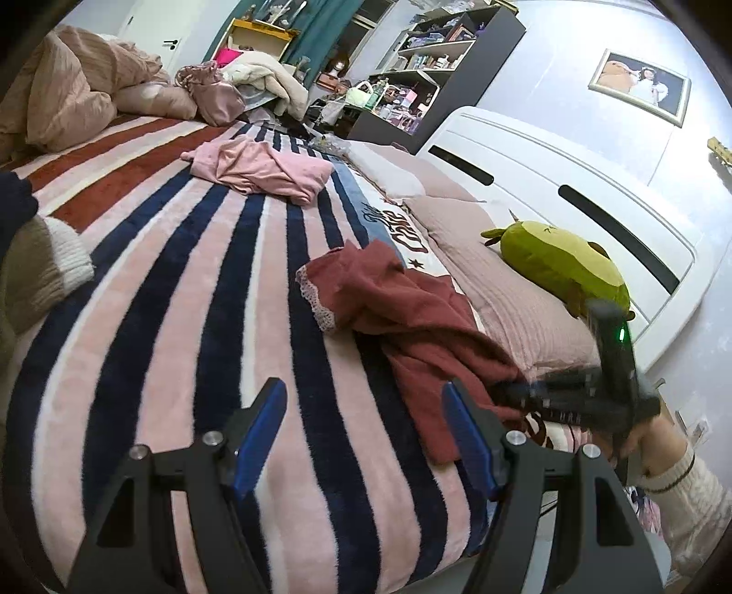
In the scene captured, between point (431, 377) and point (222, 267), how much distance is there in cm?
22.1

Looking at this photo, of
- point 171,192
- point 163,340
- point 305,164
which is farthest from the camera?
point 305,164

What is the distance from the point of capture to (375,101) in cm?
122.4

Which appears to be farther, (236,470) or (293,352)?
(293,352)

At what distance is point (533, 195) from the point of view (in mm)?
826

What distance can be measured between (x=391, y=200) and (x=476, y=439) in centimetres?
86.5

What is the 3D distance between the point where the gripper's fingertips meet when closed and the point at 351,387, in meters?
0.098

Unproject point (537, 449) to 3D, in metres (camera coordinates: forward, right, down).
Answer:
(0.068, 0.055, 0.044)

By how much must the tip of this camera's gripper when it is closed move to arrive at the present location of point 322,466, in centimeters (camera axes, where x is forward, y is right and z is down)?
(2.7, -2.6, 6.5)

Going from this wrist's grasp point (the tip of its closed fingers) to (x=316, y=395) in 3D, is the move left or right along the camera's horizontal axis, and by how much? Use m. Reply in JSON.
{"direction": "left", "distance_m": 0.035}

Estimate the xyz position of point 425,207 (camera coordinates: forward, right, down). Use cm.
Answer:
(76.7, 17.8, -29.7)

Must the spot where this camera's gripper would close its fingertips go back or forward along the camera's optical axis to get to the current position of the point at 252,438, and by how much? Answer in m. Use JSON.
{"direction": "back", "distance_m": 0.052}

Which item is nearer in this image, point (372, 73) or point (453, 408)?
point (453, 408)

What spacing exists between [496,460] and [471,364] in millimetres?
177

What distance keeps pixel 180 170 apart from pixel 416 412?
51.0 cm

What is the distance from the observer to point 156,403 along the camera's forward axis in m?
0.127

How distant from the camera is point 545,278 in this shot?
520mm

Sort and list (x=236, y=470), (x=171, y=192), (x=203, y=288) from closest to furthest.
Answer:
(x=236, y=470) < (x=203, y=288) < (x=171, y=192)

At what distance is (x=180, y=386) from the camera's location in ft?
0.477

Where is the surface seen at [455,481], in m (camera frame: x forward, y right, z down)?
(0.192, 0.076, 0.143)

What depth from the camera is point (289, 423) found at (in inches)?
6.71

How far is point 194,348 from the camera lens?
0.171 m

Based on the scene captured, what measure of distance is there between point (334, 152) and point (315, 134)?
0.470ft

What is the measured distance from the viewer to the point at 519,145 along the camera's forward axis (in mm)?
892

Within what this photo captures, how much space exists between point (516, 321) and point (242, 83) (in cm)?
175.8

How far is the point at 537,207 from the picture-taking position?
808mm

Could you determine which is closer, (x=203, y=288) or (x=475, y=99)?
(x=203, y=288)
